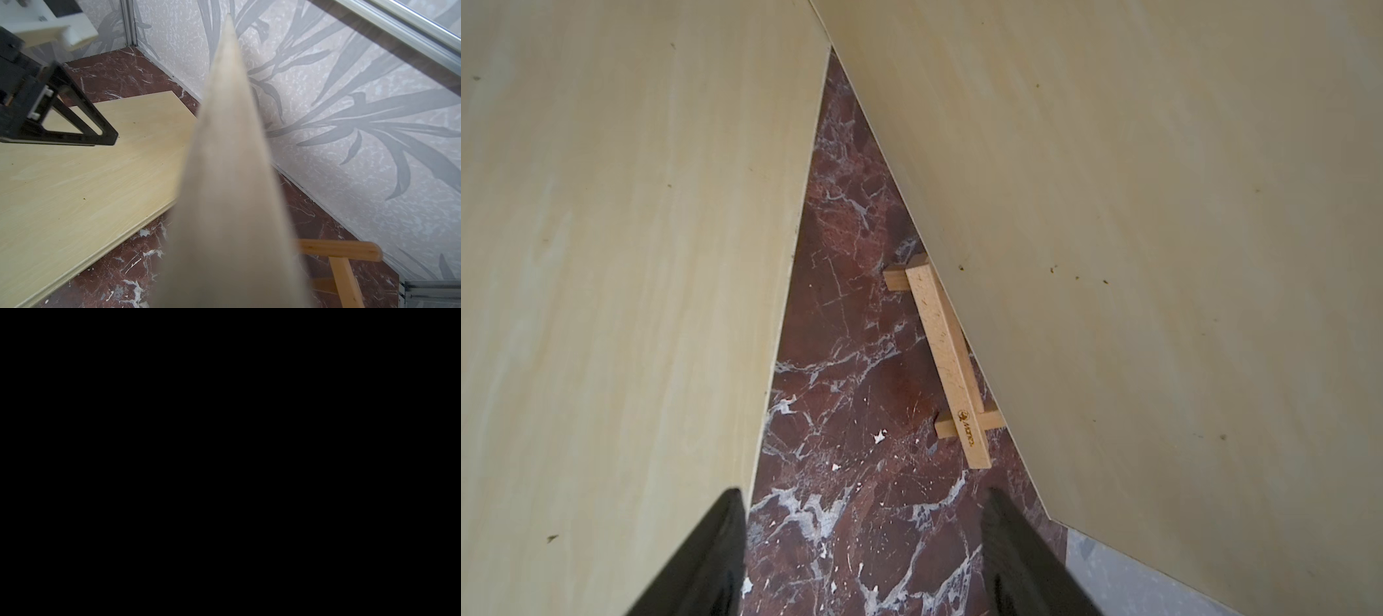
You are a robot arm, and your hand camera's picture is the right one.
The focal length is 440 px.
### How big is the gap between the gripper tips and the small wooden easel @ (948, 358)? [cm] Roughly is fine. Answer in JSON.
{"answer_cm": 28}

